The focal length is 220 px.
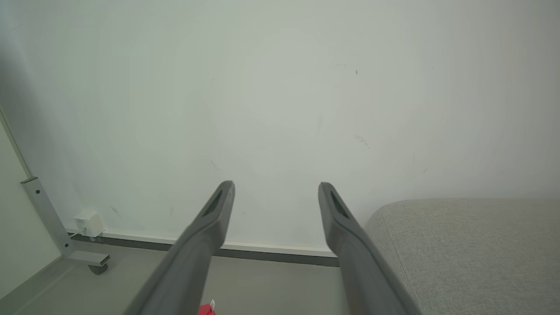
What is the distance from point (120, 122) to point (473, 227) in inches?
34.34

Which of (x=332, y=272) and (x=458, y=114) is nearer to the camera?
(x=458, y=114)

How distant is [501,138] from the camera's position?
47.1 cm

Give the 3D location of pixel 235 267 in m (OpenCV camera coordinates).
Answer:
(-0.146, 0.373, 0.719)

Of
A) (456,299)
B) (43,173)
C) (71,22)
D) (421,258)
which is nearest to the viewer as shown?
(456,299)

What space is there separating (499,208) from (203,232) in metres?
0.497

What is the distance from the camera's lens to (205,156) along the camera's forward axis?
24.69 inches

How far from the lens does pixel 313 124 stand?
1.768 feet

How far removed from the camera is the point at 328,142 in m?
0.549

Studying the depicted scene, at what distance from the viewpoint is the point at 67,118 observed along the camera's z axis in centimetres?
67.2

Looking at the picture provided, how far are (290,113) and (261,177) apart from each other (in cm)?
20.4

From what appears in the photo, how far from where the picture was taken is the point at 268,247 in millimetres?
710

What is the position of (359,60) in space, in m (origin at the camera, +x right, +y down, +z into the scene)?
(0.180, -0.214, 0.469)

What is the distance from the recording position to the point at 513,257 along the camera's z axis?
0.256 metres

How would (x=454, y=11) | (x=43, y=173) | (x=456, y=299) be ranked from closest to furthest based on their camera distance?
(x=456, y=299), (x=454, y=11), (x=43, y=173)

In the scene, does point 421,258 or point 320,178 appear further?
point 320,178

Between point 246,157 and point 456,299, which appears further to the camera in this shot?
point 246,157

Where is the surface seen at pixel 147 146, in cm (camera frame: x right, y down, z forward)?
(-40.1, -3.2, 65.1)

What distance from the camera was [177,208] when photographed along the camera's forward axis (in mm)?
722

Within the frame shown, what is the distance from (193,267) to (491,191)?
2.392 ft

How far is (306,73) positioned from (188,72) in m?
0.301

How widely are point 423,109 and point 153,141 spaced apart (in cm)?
72.8

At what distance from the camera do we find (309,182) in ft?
1.965
